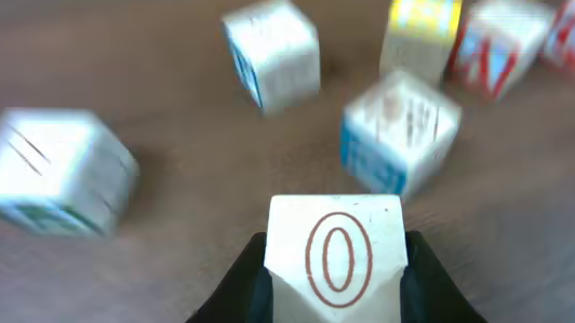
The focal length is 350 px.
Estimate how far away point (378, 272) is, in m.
0.08
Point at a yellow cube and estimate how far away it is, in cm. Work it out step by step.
Location: (424, 22)
Edges: (387, 23), (455, 40)
Size in the image = sqrt((455 - 387)^2 + (40 - 23)^2) = 70 px
Physical size: about 3.0 cm
Depth = focal length * physical size / size in the image = 350 * 3.0 / 70 = 15.0 cm
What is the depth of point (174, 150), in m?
0.15
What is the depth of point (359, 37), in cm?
19.1
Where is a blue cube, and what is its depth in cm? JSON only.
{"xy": [401, 134], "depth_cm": 11.6}
